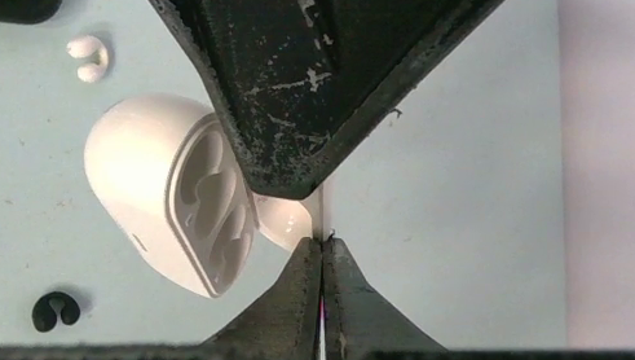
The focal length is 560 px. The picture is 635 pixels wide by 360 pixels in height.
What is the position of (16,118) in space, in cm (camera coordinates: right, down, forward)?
(-17.7, -3.6, 32.6)

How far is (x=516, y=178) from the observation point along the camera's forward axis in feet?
1.903

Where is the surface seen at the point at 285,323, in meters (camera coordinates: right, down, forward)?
(-0.005, 0.022, 0.086)

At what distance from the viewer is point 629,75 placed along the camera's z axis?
21.85 inches

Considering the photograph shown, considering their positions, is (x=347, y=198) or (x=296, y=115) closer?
(x=296, y=115)

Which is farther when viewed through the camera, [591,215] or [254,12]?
[591,215]

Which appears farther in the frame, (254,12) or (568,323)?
(568,323)

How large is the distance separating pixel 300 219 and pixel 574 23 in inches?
22.33

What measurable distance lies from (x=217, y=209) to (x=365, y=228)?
363mm

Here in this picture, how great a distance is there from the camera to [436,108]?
0.510 m

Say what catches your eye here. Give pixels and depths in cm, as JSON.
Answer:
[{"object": "open white case", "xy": [153, 187], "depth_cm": 10.3}]

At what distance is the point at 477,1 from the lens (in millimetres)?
66

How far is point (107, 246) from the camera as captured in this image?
1.182ft

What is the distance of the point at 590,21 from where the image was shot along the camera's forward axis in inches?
22.82

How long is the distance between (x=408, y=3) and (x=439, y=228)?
468 millimetres

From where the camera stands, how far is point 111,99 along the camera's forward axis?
0.355 metres

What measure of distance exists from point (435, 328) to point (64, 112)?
1.230ft

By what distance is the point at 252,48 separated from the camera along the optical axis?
0.297 feet
